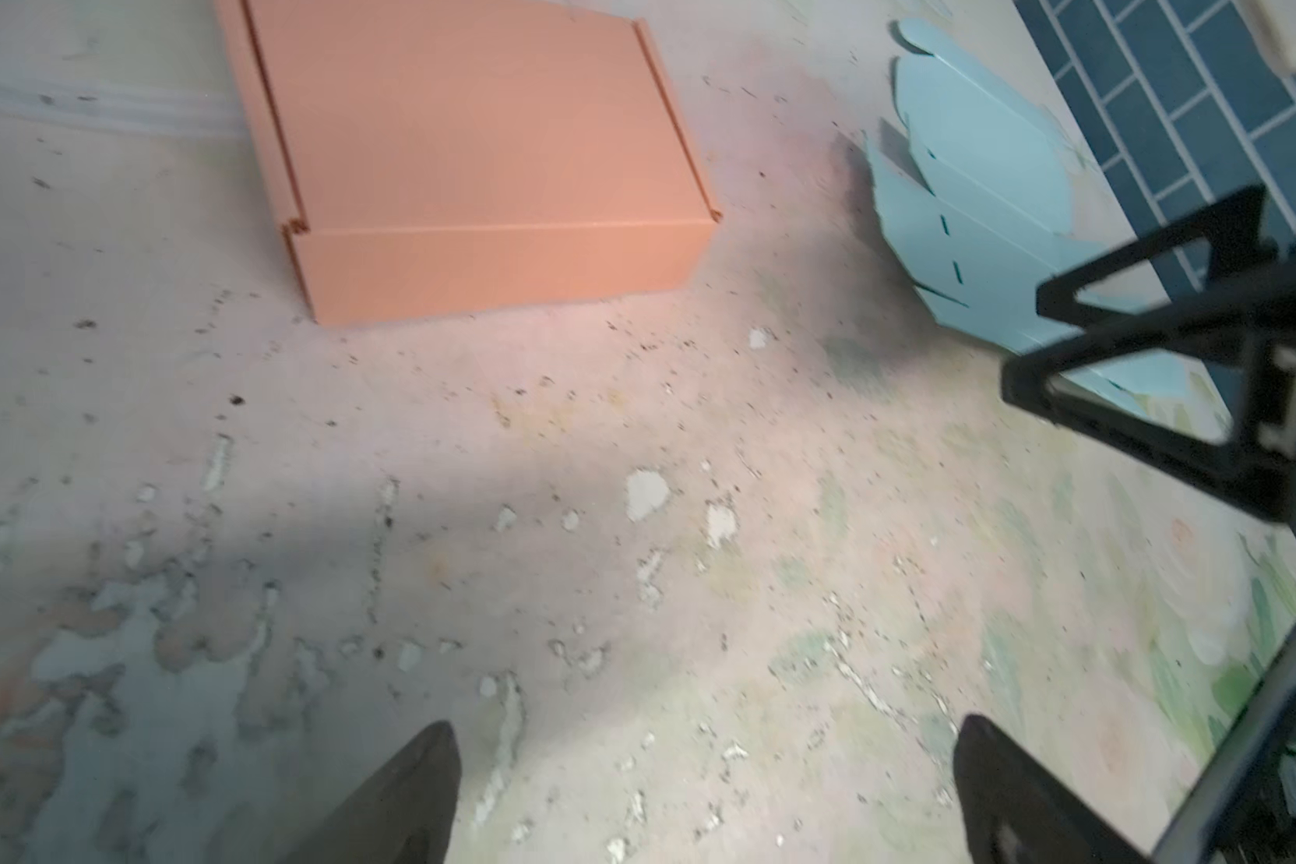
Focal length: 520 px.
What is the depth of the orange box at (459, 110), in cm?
19.0
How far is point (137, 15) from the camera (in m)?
0.19
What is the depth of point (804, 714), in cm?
21.6
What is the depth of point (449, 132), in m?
0.18
